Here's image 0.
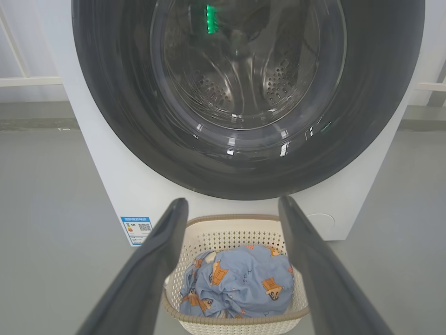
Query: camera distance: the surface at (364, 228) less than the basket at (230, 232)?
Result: No.
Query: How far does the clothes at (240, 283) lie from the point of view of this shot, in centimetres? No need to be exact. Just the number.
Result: 46
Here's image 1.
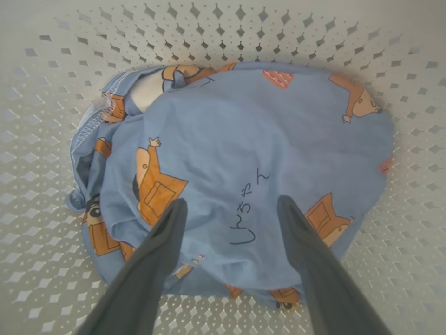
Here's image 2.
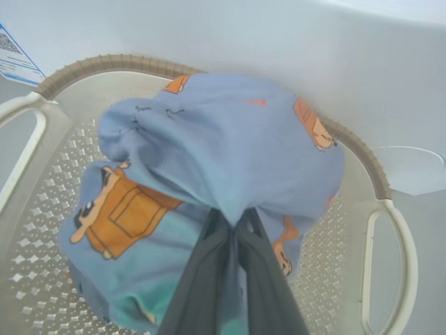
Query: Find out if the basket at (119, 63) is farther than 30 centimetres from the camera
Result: No.
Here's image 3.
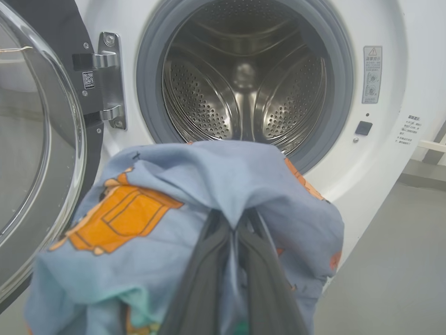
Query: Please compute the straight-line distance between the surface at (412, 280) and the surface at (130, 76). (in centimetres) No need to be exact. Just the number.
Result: 90
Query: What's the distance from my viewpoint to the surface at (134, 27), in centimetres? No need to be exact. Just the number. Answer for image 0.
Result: 32
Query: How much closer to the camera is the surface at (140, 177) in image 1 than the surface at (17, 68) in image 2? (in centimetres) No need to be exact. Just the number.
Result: 12
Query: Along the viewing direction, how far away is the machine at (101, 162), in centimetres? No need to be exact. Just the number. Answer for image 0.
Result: 45
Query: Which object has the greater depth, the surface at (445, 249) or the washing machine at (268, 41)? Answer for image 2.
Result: surface at (445, 249)
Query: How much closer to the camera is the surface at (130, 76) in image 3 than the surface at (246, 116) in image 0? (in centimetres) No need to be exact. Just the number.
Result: 11
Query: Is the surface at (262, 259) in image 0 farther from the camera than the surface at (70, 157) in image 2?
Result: Yes.
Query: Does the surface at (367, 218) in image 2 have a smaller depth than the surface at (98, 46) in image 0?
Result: Yes.
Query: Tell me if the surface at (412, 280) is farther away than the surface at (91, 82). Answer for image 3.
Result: Yes.
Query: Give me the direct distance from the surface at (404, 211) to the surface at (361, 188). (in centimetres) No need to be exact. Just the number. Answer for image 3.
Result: 83
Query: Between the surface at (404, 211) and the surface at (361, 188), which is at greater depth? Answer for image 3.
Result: surface at (404, 211)
